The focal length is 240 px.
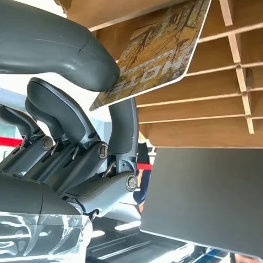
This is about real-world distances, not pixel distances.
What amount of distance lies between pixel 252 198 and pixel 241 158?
0.04m

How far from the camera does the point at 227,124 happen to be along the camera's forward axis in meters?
0.21

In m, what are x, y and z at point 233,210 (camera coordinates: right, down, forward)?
(0.103, 0.080, 0.246)

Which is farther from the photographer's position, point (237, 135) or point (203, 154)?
point (203, 154)

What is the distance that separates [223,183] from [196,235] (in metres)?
0.06

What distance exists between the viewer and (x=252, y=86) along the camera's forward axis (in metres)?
0.16

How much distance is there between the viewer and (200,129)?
0.23 meters

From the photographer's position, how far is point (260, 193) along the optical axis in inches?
9.50

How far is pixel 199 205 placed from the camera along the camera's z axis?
0.26 m

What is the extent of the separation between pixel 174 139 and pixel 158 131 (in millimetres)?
20

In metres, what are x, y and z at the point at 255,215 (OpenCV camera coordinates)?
(0.120, 0.081, 0.235)

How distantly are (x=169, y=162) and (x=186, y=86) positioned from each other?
139 millimetres

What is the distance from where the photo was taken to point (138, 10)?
5.26 inches

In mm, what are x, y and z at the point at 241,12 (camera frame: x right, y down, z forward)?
(59, -63, 130)

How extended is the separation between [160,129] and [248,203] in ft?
0.38

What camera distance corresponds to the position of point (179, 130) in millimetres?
234

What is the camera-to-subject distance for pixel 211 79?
0.588 ft

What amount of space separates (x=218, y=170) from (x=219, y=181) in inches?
0.49

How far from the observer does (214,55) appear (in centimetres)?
15.9
